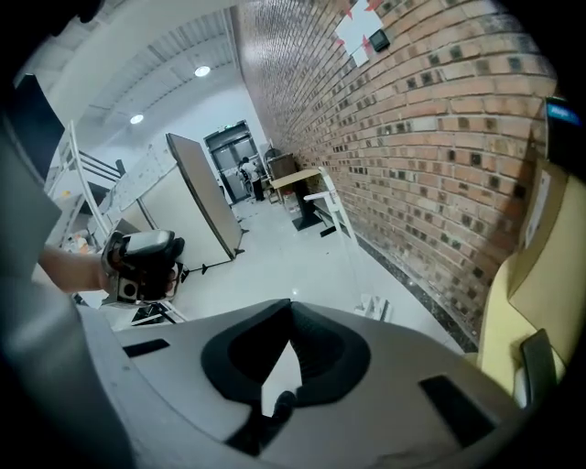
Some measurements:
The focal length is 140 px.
* **the point at <351, 152> camera depth:** 0.88 m.
* **the point at <266, 203> depth (from camera):** 3.89 m.
* **the point at <285, 279> depth from viewpoint:** 1.25 m.
* **the point at <230, 196> distance from lens:** 5.68 m.
* **the point at <351, 152> to the point at <316, 235> dist:** 1.04 m.
* **the point at <230, 196> distance from the point at <266, 203>:** 2.72 m.
* **farther target (the point at <210, 213>, the point at <205, 299>):** The point at <210, 213>.
